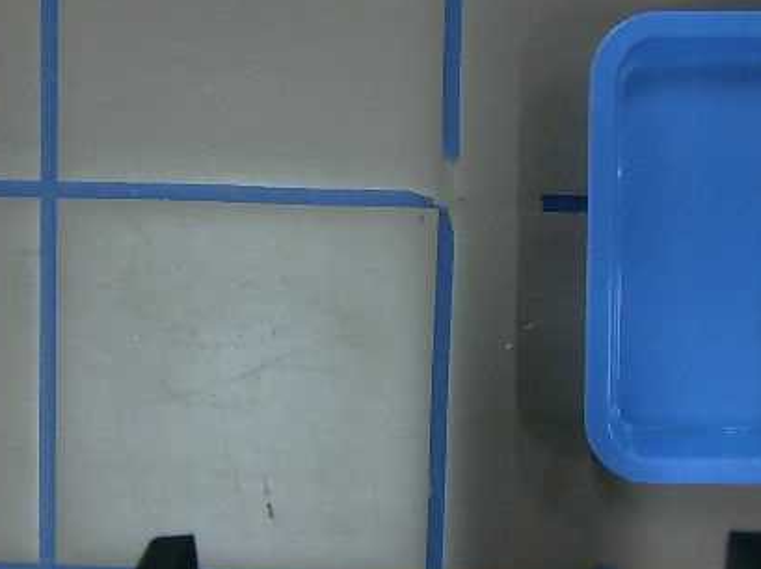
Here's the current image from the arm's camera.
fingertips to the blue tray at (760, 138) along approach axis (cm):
35.3
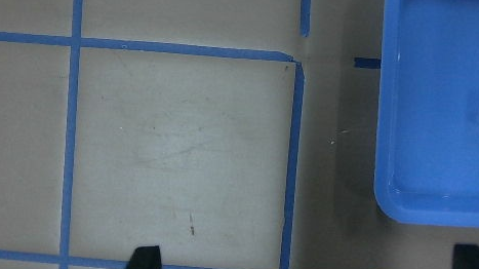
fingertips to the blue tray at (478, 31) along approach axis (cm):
34.1
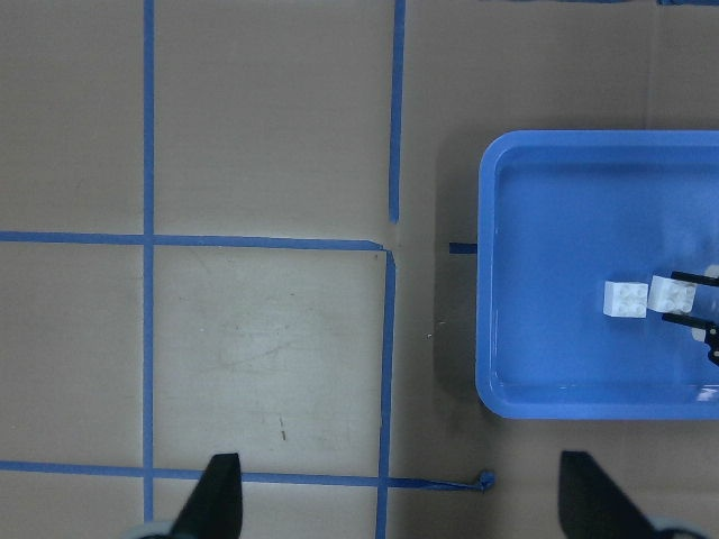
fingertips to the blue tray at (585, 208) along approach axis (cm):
34.7
